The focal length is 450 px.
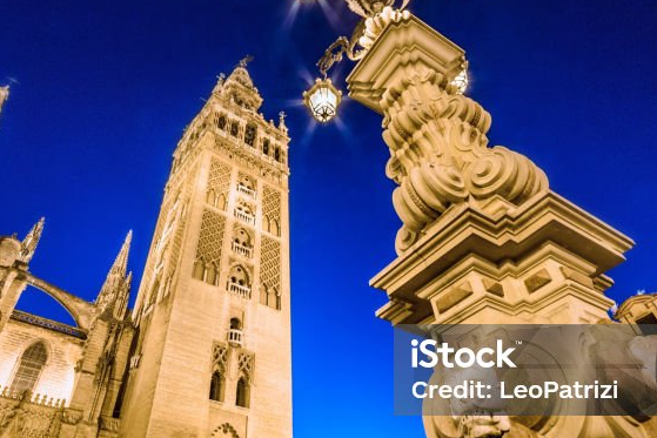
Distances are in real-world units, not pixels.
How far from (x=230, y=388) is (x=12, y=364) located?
10438mm

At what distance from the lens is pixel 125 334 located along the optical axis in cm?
2011

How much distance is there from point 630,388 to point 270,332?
1962 centimetres

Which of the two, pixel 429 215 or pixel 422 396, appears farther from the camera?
pixel 429 215

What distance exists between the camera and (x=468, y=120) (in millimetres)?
3879

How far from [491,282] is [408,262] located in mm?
554

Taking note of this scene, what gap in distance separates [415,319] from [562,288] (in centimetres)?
114

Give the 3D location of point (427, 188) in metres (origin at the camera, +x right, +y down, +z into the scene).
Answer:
(0.69, -0.21, 3.41)

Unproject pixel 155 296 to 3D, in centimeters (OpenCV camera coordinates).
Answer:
(-843, 376, 2079)

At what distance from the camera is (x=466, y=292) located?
2893mm

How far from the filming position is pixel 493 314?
2741 millimetres

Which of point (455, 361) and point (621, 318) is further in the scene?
point (621, 318)

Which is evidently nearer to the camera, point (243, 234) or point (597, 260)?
point (597, 260)

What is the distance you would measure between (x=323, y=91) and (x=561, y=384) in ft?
14.2

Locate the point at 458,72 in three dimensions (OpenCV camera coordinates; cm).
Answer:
(134, -155, 508)

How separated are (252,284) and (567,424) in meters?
20.2

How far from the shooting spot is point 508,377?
2501mm

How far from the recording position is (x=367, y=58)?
4750 millimetres

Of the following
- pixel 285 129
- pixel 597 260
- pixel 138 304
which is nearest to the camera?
pixel 597 260

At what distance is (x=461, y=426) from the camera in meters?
2.41

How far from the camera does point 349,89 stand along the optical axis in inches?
196

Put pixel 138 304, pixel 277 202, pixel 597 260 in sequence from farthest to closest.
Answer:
pixel 277 202, pixel 138 304, pixel 597 260

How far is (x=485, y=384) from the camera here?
97.3 inches
